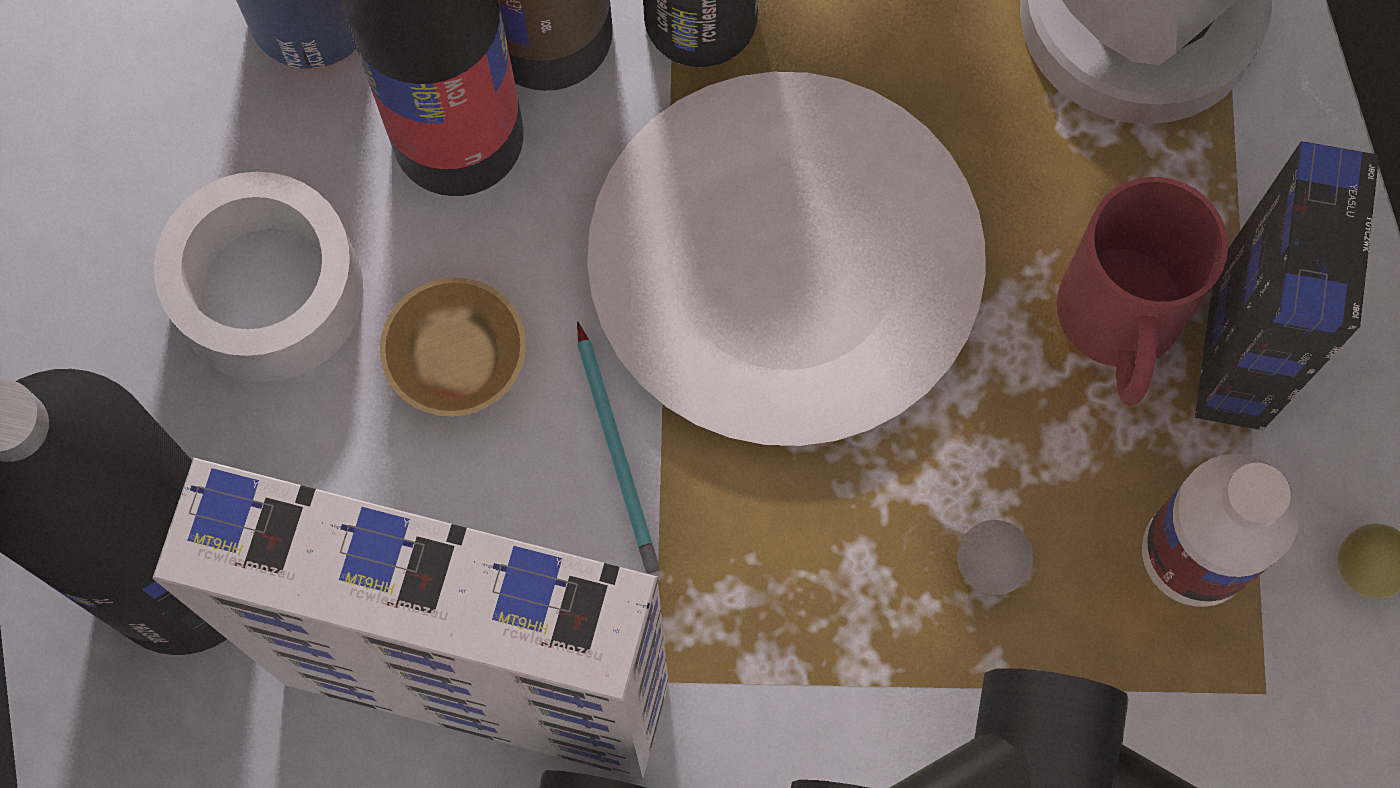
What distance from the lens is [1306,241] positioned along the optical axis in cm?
100.2

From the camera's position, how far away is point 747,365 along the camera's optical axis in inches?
46.07

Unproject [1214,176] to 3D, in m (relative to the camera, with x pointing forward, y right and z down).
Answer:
(1.207, 0.294, -0.124)

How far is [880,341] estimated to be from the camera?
117.2cm

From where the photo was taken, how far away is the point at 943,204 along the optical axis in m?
1.187

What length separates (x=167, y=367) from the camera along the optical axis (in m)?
1.176

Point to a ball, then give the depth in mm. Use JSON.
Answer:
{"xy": [995, 557], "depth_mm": 1104}

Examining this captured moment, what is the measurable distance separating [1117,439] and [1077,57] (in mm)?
217

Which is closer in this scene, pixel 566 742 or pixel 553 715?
pixel 553 715

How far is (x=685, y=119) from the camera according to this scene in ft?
3.939

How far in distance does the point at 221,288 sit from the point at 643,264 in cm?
23.8

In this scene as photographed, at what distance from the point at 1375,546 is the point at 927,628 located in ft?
0.779

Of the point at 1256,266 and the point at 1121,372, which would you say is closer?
the point at 1256,266

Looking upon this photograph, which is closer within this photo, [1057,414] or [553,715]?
[553,715]

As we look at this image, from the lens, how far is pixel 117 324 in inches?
46.57

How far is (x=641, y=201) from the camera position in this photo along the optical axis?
119.0 cm

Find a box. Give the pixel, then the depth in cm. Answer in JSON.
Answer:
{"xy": [423, 616], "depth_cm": 85.1}

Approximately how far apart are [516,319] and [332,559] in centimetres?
32.0

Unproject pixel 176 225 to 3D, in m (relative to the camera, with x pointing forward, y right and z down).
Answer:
(1.148, -0.284, -0.091)
